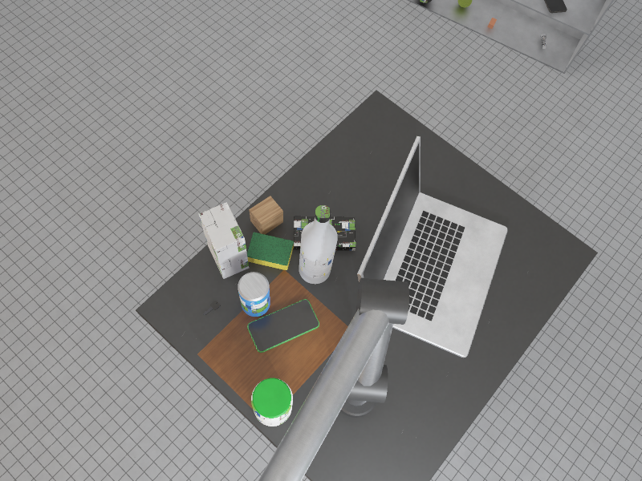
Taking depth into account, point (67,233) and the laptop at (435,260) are 135 cm apart.
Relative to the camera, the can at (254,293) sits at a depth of 119 cm.
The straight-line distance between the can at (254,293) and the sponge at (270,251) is 16 cm.
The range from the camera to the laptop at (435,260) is 137 cm.
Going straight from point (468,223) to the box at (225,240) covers 61 cm.
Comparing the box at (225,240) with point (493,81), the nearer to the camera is the box at (225,240).
